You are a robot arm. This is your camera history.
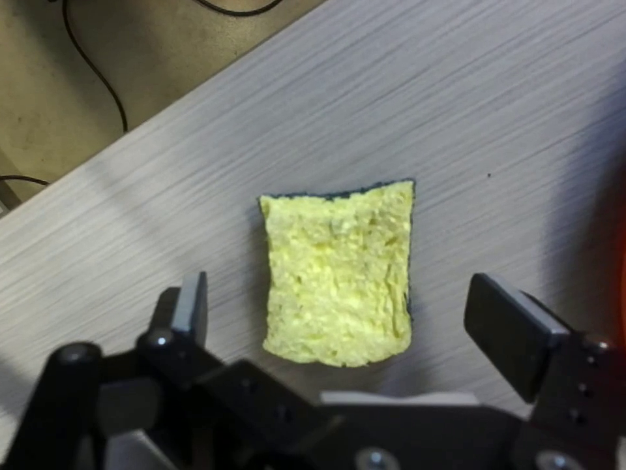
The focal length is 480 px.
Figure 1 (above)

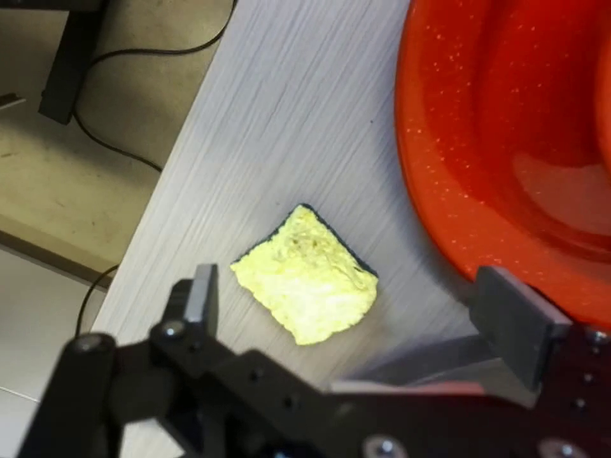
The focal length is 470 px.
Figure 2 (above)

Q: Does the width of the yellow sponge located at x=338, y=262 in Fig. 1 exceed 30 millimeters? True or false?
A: True
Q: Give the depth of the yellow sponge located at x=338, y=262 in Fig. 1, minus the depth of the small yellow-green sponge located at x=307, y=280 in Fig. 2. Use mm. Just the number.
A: -75
